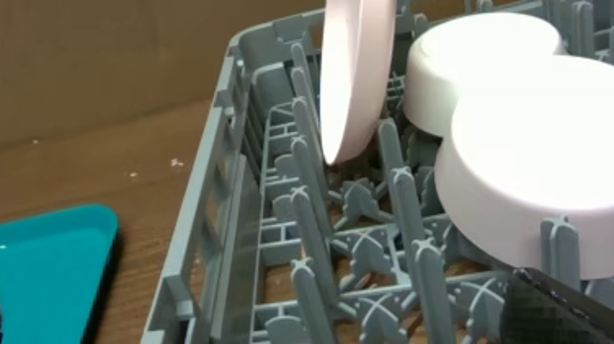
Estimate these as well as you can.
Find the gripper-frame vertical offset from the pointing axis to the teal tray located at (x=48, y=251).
down: 23.6 centimetres
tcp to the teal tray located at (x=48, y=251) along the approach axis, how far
28.6 centimetres
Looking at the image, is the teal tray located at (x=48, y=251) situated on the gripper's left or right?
left
